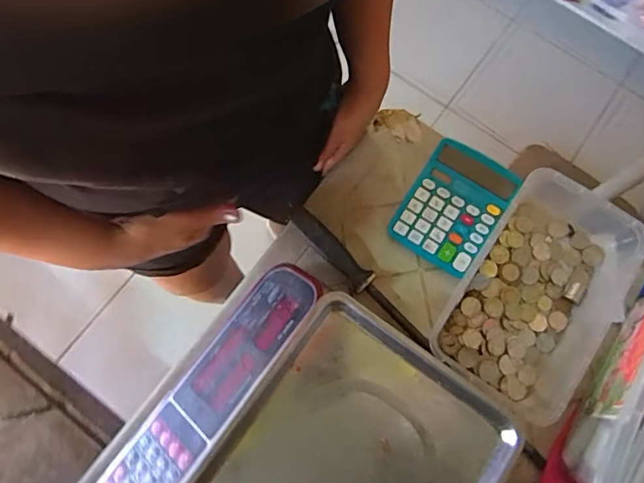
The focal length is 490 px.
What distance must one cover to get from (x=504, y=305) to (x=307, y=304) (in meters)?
0.243

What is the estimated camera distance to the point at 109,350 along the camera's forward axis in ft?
4.312

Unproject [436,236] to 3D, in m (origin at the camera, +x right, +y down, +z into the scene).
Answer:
(0.145, -0.007, 0.594)

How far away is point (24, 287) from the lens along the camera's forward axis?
4.369ft

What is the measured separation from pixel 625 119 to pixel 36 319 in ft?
5.542

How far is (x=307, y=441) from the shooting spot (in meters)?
1.078

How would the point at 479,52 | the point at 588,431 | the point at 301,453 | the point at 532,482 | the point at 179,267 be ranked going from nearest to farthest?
the point at 588,431 < the point at 532,482 < the point at 179,267 < the point at 301,453 < the point at 479,52

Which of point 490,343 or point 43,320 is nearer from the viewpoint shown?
point 490,343

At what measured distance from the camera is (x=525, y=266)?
588mm

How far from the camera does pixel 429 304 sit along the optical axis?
595mm

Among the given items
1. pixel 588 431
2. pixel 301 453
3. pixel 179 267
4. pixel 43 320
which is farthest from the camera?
pixel 43 320

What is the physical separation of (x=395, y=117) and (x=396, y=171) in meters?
0.078

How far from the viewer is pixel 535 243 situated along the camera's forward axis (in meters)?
0.594

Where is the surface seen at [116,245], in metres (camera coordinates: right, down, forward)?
(-0.182, 0.002, 0.465)

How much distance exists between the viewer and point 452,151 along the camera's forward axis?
0.593 metres

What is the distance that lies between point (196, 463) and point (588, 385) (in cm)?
42.5

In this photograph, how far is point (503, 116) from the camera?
5.055ft

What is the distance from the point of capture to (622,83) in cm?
132.6

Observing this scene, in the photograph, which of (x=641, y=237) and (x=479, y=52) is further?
(x=479, y=52)

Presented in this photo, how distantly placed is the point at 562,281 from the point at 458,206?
0.159m

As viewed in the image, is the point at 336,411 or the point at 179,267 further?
the point at 336,411

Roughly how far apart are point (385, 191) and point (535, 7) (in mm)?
1164

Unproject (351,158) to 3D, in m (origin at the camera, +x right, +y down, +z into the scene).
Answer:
(0.043, -0.112, 0.643)
